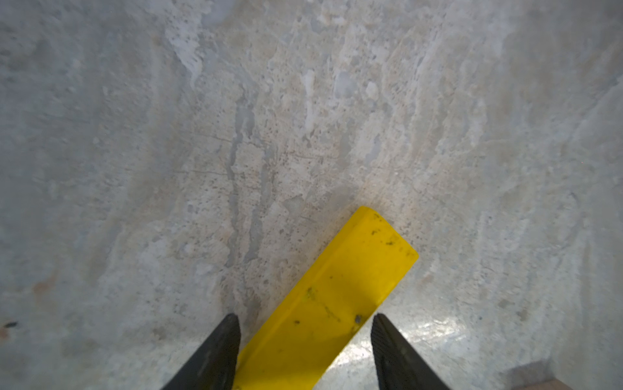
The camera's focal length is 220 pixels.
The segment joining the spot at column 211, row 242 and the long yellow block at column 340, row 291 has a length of 0.059 m.
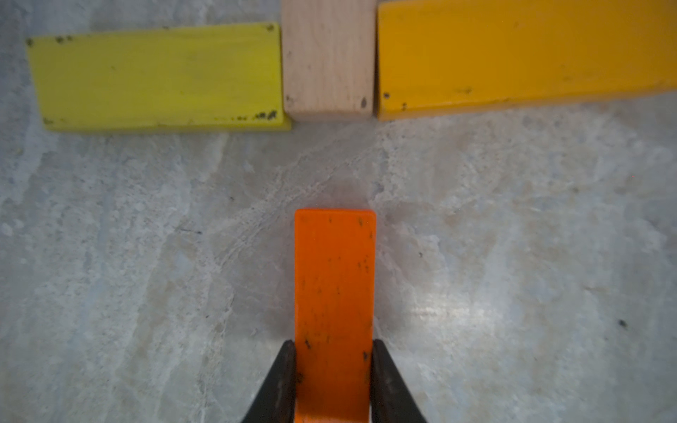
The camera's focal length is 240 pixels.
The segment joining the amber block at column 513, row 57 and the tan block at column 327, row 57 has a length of 0.055 m.
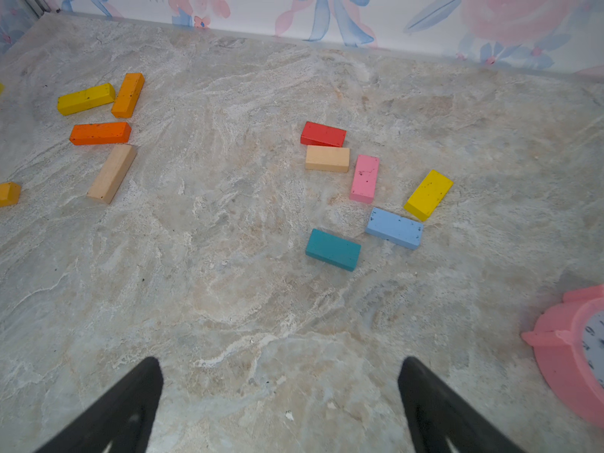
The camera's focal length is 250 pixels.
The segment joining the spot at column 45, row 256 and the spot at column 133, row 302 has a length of 0.147 m.
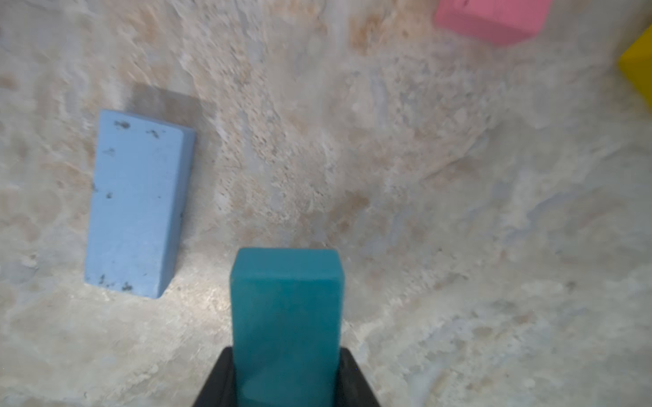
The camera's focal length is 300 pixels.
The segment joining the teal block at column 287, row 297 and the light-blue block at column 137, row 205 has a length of 0.060 m.
